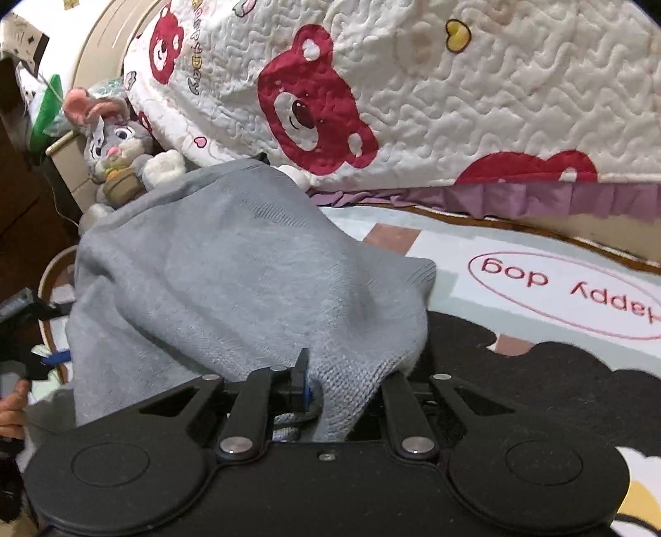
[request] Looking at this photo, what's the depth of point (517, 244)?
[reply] About 0.32m
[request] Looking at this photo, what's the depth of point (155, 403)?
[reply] About 0.07m
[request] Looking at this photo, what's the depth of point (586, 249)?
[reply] About 0.28m
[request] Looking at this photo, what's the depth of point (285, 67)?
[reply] About 0.38m
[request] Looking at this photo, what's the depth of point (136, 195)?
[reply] About 0.61m
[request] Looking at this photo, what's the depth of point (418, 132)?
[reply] About 0.35m
